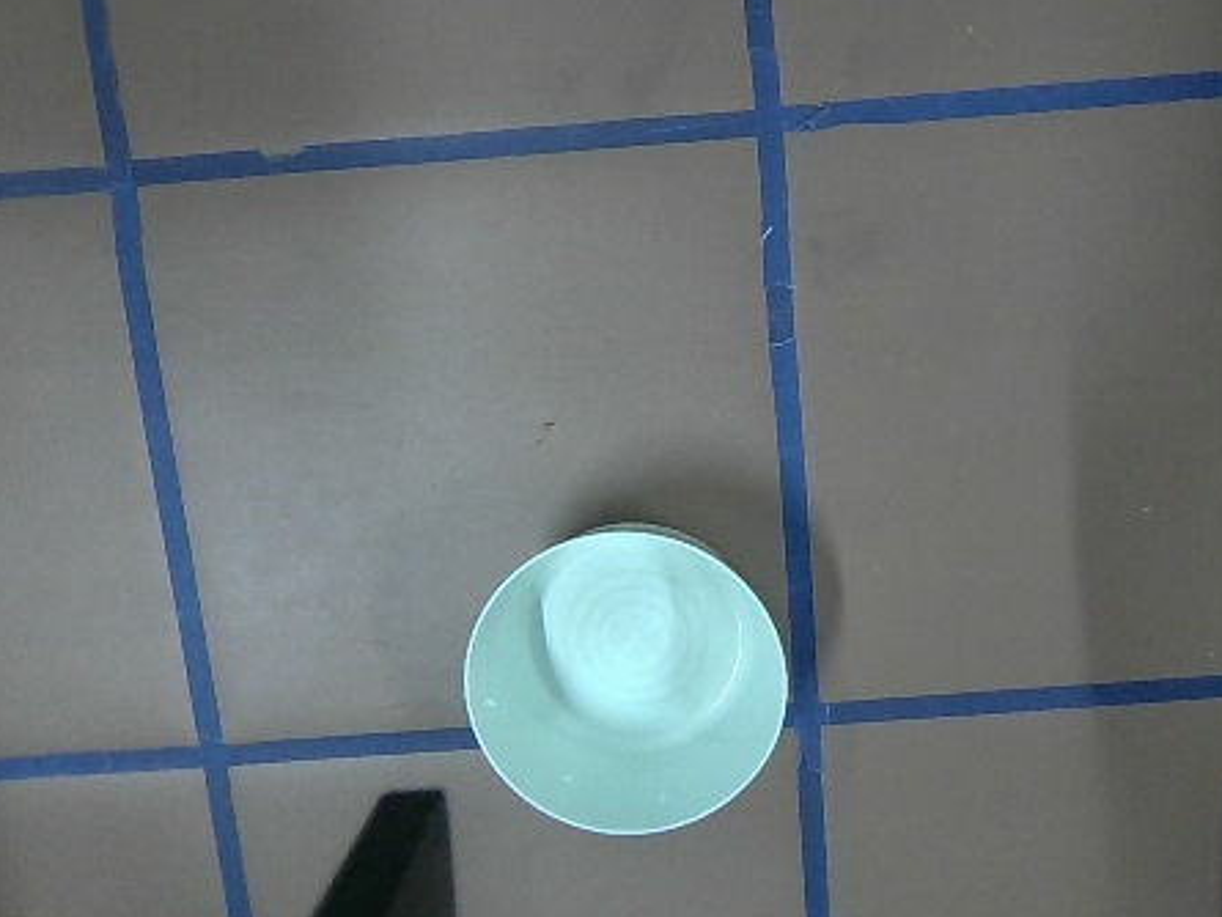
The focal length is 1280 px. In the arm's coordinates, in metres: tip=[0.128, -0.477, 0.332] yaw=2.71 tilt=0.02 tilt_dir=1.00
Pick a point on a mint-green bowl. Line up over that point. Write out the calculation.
Mint-green bowl: at (624, 674)
Where the gripper would land: (776, 399)
Offset right in the image ≈ -0.063 m
Offset up in the image ≈ -0.110 m
Image right, in the arm's axes = (cos(yaw), sin(yaw)) = (cos(2.71), sin(2.71)) = (-0.908, 0.418)
Image up, in the arm's axes = (-sin(yaw), cos(yaw)) = (-0.418, -0.908)
Move = offset right × image right + offset up × image up = -0.063 × (-0.908, 0.418) + (-0.110) × (-0.418, -0.908) = (0.103, 0.074) m
Target = tip + move = (0.128, -0.477) + (0.103, 0.074) = (0.231, -0.403) m
Distance to move = √(0.103² + 0.074²) = 0.127 m
Lined up to begin with (within 0.02 m)? 0.127 ≥ 0.02, so no
